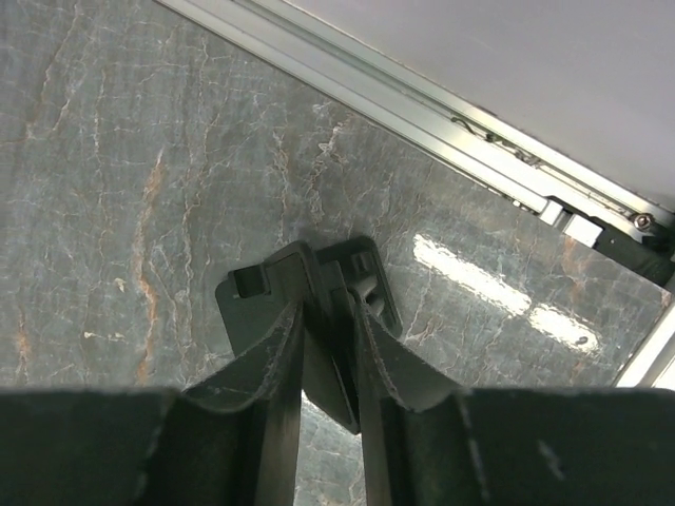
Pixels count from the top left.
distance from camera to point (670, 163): 21.1 cm.
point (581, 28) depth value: 15.3 cm.
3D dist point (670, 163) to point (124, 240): 33.6 cm.
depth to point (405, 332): 27.3 cm.
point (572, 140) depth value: 23.3 cm.
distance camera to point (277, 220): 27.8 cm.
